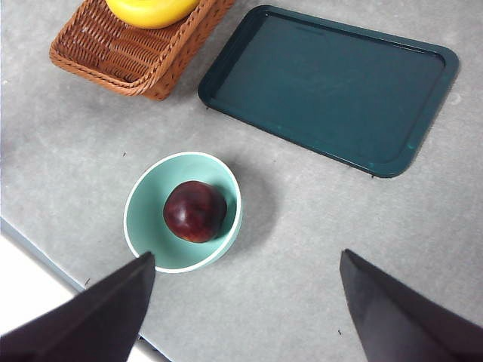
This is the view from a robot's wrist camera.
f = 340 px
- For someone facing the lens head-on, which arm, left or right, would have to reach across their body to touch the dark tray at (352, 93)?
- right
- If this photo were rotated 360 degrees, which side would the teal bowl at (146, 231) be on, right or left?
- left
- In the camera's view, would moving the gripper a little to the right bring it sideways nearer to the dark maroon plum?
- no
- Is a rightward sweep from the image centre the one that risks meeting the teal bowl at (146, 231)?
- no
